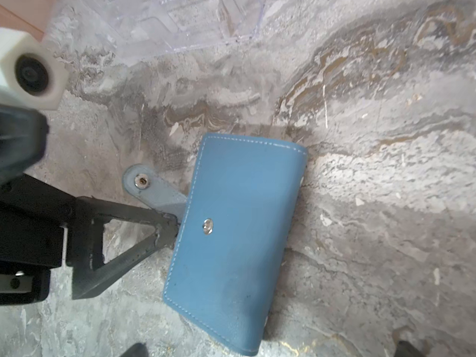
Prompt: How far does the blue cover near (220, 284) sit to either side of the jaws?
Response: 25 millimeters left

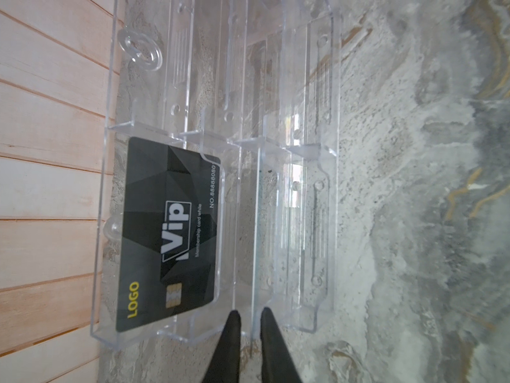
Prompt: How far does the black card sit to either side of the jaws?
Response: 42 millimeters left

